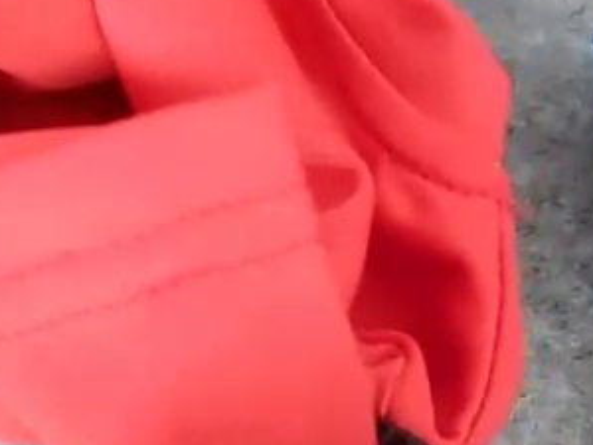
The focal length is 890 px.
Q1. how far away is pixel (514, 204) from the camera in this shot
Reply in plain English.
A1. The distance between the lens and pixel (514, 204) is 18 centimetres.

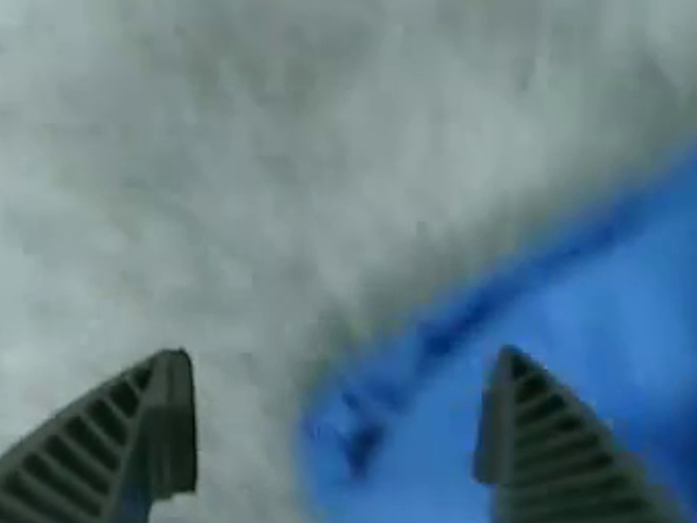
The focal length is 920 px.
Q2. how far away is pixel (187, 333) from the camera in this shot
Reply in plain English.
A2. The distance between the lens and pixel (187, 333) is 22 centimetres.

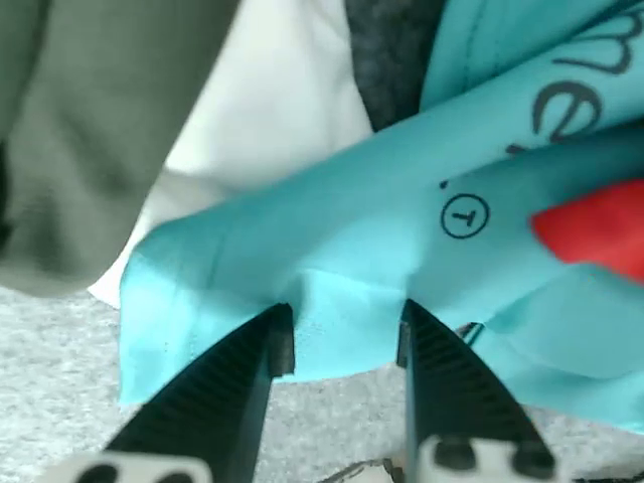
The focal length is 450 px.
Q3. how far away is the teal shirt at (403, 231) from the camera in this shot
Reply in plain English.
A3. The distance between the lens and the teal shirt at (403, 231) is 13 centimetres.

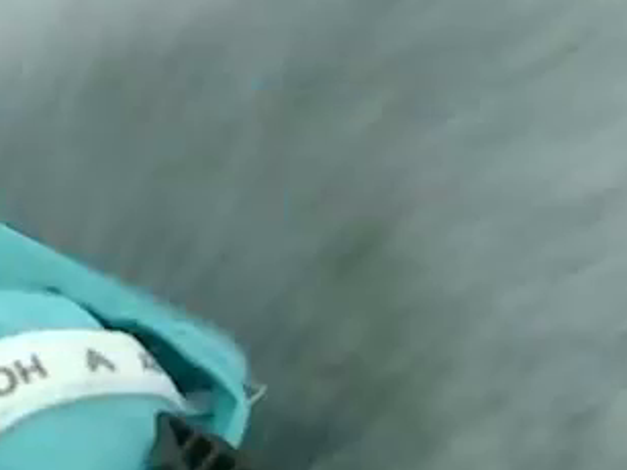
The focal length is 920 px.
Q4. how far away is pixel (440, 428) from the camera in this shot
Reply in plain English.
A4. The distance between the lens and pixel (440, 428) is 28 centimetres.

